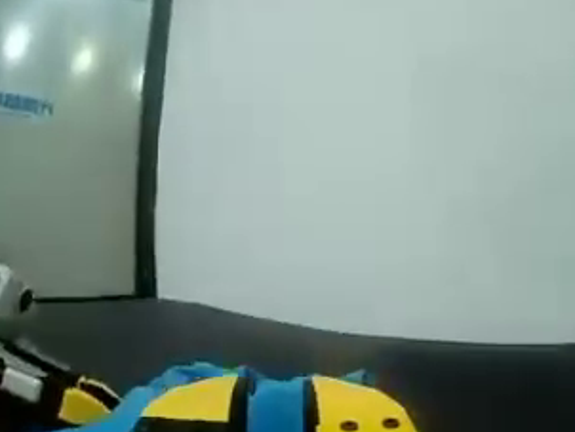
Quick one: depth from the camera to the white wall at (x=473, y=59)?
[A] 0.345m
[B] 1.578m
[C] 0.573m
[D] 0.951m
C
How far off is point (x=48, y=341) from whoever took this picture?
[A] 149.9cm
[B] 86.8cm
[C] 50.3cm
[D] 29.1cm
C
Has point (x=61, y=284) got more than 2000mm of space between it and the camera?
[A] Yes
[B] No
B
